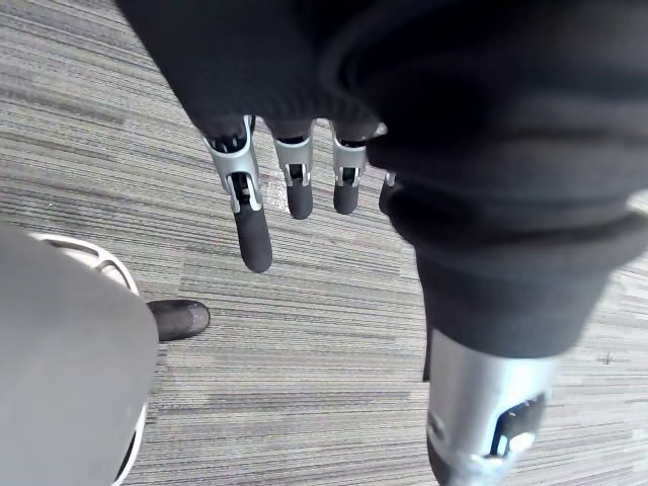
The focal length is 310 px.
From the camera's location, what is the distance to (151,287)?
0.539 metres

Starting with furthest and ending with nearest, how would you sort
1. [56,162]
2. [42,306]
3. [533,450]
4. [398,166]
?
[533,450] → [56,162] → [42,306] → [398,166]

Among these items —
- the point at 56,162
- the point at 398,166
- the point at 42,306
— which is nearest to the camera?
the point at 398,166

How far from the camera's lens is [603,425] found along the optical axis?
991 millimetres

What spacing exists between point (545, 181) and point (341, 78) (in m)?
0.045

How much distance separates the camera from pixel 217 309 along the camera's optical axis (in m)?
0.549

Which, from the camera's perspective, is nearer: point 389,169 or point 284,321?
point 389,169

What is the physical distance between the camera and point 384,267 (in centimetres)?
68.1

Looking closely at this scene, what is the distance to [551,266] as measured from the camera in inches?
2.40

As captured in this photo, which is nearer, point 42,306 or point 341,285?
point 42,306

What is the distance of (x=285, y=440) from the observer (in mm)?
584

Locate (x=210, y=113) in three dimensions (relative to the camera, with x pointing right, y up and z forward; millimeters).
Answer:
(-34, 39, 87)

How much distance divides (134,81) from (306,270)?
47.1cm

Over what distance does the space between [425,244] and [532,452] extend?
3.522ft

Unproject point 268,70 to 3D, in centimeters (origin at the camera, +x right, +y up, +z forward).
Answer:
(-1.5, 4.3, 7.2)

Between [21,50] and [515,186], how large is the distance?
0.788 meters

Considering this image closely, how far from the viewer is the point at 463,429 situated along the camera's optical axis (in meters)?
0.075

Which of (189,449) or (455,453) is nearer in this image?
(455,453)

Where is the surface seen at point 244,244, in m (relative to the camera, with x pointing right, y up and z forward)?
(-0.042, 0.004, 0.148)

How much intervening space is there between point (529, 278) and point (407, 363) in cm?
69.4

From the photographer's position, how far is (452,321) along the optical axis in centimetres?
7.0

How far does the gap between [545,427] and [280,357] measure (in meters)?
0.799

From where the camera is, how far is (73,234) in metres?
0.505
